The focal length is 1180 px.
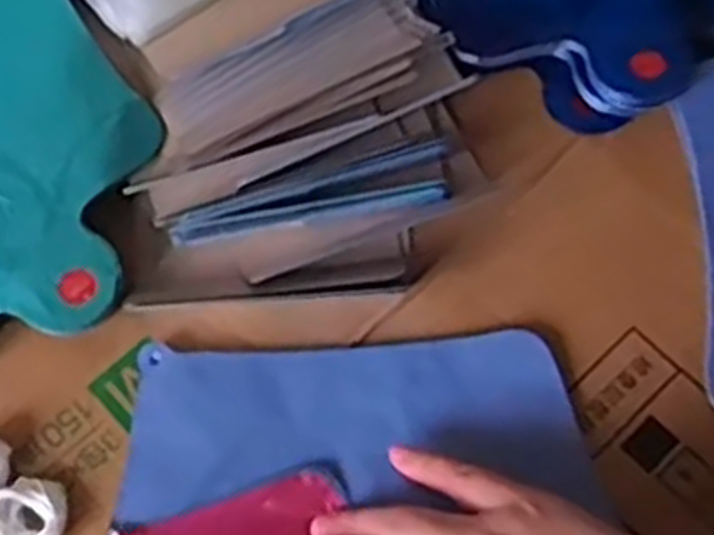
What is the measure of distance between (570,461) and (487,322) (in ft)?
0.22

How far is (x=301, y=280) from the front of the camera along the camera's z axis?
502 mm

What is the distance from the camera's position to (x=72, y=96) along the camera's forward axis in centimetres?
52.8

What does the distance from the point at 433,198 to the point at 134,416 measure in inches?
6.10

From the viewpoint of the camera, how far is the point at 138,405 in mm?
489

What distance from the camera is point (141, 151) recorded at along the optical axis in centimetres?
52.2

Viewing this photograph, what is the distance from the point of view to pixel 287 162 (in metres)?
0.51

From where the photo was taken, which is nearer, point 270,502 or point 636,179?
point 270,502

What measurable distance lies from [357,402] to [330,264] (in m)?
0.06

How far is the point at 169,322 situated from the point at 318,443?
84 millimetres

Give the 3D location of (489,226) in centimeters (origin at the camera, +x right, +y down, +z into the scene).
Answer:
(5.8, -1.8, 51.9)

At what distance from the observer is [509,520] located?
16.67 inches

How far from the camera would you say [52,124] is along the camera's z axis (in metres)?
0.53

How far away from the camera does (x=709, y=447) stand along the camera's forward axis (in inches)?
18.75

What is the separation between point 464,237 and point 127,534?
0.19m

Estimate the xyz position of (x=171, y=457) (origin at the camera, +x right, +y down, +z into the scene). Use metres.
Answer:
(-0.075, 0.077, 0.479)

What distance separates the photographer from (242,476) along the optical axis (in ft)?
1.56

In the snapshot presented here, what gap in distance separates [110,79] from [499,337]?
210mm

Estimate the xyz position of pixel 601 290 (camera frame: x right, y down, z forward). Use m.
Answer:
(0.104, 0.010, 0.503)
